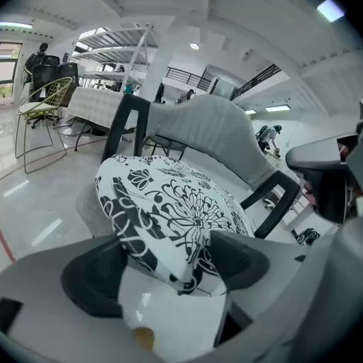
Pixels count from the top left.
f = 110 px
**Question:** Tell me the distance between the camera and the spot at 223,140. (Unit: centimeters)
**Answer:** 42.3 centimetres.

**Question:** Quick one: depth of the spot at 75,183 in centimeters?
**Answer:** 55.9 centimetres.

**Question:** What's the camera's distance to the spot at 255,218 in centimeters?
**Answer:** 128.4 centimetres.

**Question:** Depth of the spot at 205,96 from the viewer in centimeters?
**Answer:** 37.9 centimetres.

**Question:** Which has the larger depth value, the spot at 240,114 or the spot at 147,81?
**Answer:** The spot at 147,81.

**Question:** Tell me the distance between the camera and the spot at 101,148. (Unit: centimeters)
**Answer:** 104.6 centimetres.

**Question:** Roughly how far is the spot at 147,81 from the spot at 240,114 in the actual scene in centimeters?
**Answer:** 184.3 centimetres.

